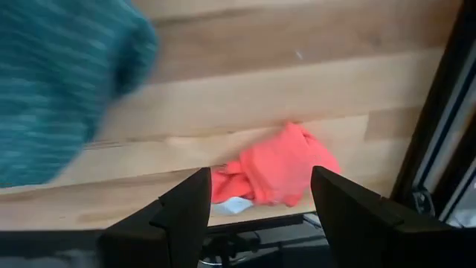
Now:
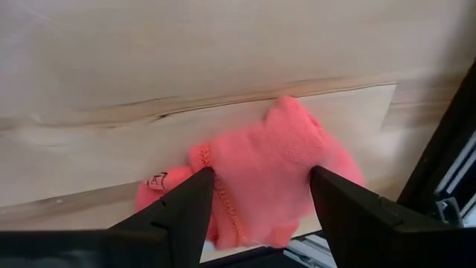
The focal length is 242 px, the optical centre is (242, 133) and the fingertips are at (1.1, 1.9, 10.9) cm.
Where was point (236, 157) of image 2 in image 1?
[264, 157]
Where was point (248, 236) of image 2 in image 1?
[271, 198]
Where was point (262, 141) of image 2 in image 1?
[278, 146]
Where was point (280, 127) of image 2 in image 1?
[287, 141]
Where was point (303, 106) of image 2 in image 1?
[301, 128]
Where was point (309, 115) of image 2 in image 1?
[305, 133]
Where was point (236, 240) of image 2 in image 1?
[265, 200]
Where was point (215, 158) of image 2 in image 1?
[252, 157]
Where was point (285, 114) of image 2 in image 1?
[289, 133]
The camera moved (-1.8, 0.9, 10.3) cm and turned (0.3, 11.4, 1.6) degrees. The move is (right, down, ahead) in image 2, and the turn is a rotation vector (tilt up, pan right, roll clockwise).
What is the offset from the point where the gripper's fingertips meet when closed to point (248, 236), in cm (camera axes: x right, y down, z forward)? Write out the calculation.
In image 1: (271, 198)
Lens distortion: small
With the camera's turn undone = (271, 198) rotated by (-0.3, -11.4, -1.6) degrees = (225, 199)
Parallax in y = 199 - 236 = -37 px
Pixels from centre = 199 - 133 = 66 px
Depth = (focal length · move down - pixels from centre · move ahead) / parallax = (242 · 0.9 - 66 · 10.3) / (-37) = (217.8 - 679.8) / (-37) = -462 / (-37) = 12.5 cm
Right of the camera = (x - centre x) · depth / focal length = (248 - 242) · 12.5 / 242 = 0.3 cm
Down from the camera = (y - centre y) · depth / focal length = (236 - 133) · 12.5 / 242 = 5.3 cm
From the fingertips = (right, down, depth) - fingertips = (0.3, 5.3, 12.5) - (1.1, 1.9, 10.9) = (-0.8, 3.4, 1.6) cm
Between the fingers? no
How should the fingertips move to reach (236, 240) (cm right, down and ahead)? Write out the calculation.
In image 1: (265, 200)
Lens distortion: small
With the camera's turn undone = (265, 200) rotated by (-0.3, -11.4, -1.6) degrees = (219, 201)
Parallax in y = 201 - 240 = -39 px
Pixels from centre = 201 - 133 = 68 px
Depth = (focal length · move down - pixels from centre · move ahead) / parallax = (242 · 0.9 - 68 · 10.3) / (-39) = (217.8 - 700.4) / (-39) = -482.6 / (-39) = 12.4 cm
Right of the camera = (x - centre x) · depth / focal length = (236 - 242) · 12.4 / 242 = -0.3 cm
Down from the camera = (y - centre y) · depth / focal length = (240 - 133) · 12.4 / 242 = 5.5 cm
From the fingertips = (right, down, depth) - fingertips = (-0.3, 5.5, 12.4) - (1.1, 1.9, 10.9) = (-1.4, 3.6, 1.5) cm
Between the fingers? no
